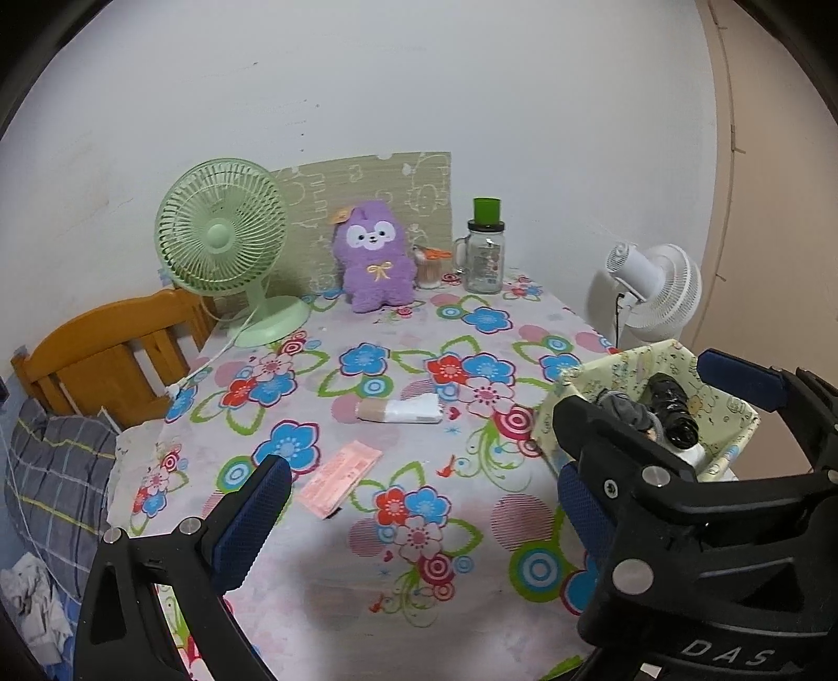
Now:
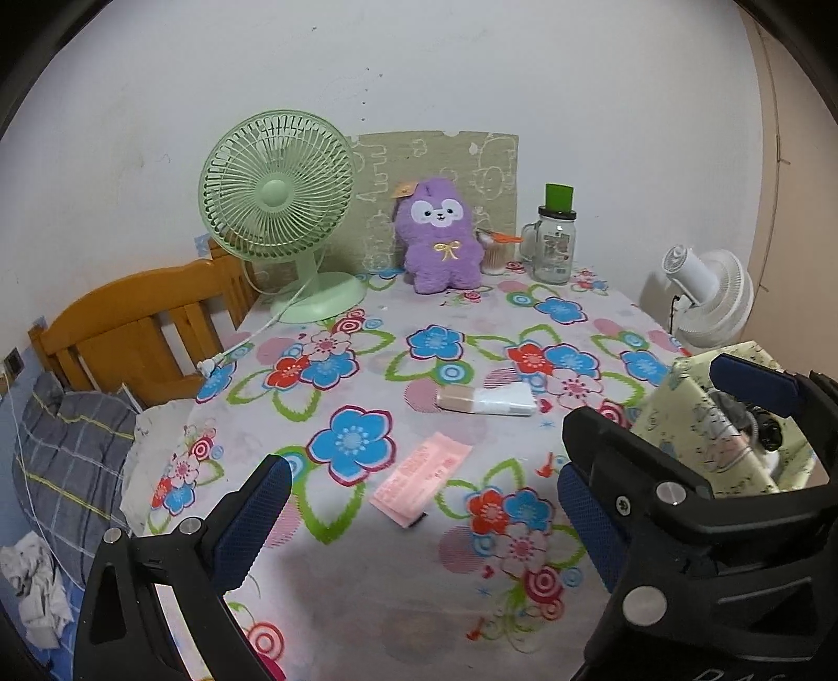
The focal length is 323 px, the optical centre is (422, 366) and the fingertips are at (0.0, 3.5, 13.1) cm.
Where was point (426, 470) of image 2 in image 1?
[341, 472]
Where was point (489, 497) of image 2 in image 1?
[393, 494]
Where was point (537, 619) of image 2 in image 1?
[429, 599]
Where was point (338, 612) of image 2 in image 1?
[272, 587]
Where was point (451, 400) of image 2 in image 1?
[368, 412]
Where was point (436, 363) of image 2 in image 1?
[362, 379]
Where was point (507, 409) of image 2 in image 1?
[415, 418]
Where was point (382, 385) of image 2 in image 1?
[314, 401]
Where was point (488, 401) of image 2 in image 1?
[398, 411]
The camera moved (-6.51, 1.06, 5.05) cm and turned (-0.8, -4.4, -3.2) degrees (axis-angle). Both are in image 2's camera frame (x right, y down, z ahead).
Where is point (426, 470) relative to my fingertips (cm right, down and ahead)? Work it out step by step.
In image 1: (341, 472)
Lens distortion: too large to triangulate
Depth by eye ≈ 26.3 cm
Right of the camera ≈ 0.3 cm
Down from the camera ≈ 8.7 cm
From the fingertips = (right, down, depth) − fingertips = (0.3, 8.7, 26.3) − (0.0, 3.5, 13.1) = (0.3, 5.2, 13.2) cm
Between the fingers? no
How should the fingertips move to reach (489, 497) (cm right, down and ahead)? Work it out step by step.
In image 1: (393, 494)
Lens distortion: too large to triangulate
Depth by eye ≈ 23.9 cm
Right of the camera ≈ 5.3 cm
Down from the camera ≈ 10.5 cm
From the fingertips = (right, down, depth) − fingertips = (5.3, 10.5, 23.9) − (0.0, 3.5, 13.1) = (5.3, 7.0, 10.8) cm
Between the fingers? no
